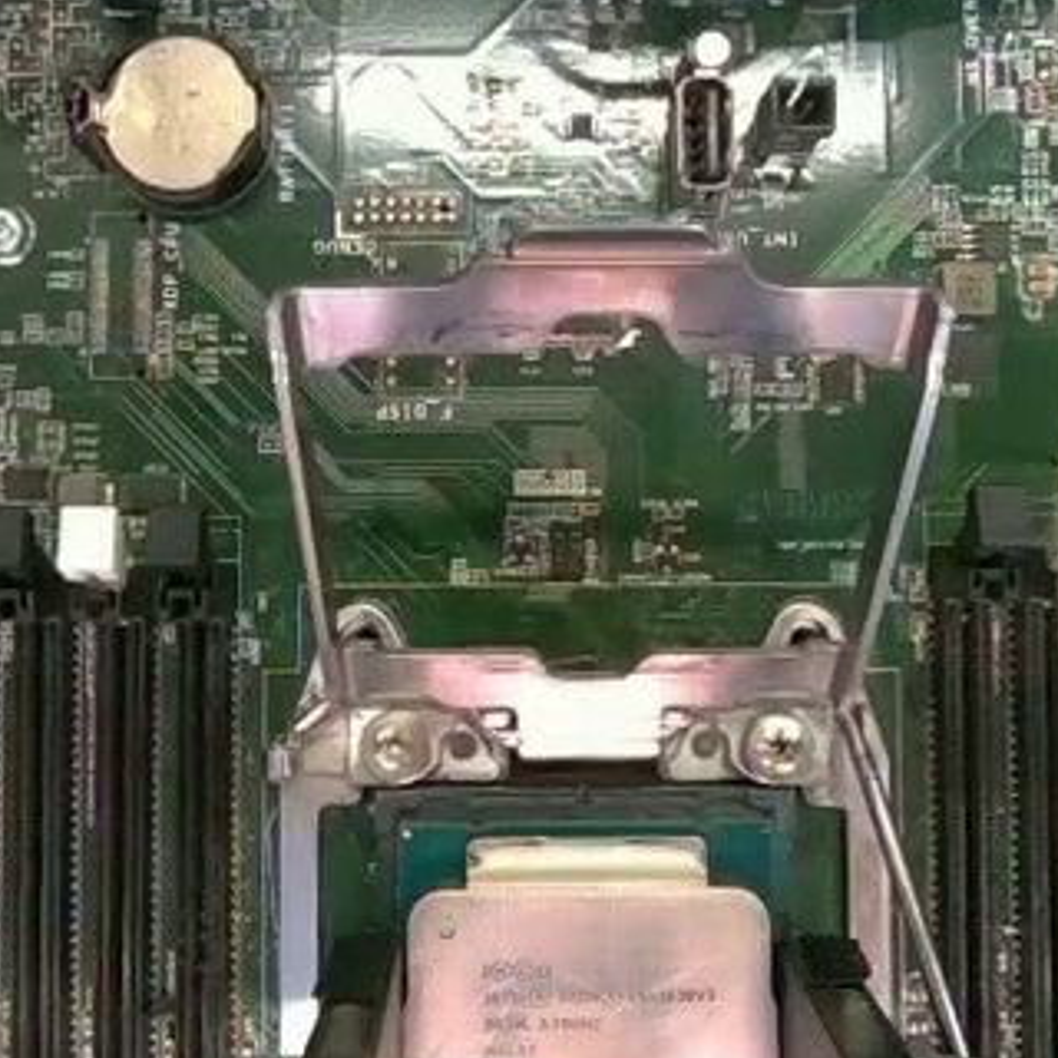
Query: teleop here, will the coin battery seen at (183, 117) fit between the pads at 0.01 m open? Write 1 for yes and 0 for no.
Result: 0
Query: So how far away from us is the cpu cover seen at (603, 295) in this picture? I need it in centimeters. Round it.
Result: Its depth is about 17 cm.
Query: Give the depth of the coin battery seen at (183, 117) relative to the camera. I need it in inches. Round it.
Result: The coin battery seen at (183, 117) sits about 6 in away.
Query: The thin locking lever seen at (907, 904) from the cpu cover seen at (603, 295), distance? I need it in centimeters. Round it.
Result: Approximately 8 cm.
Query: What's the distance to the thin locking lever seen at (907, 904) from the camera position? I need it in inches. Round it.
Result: About 6 in from the camera.
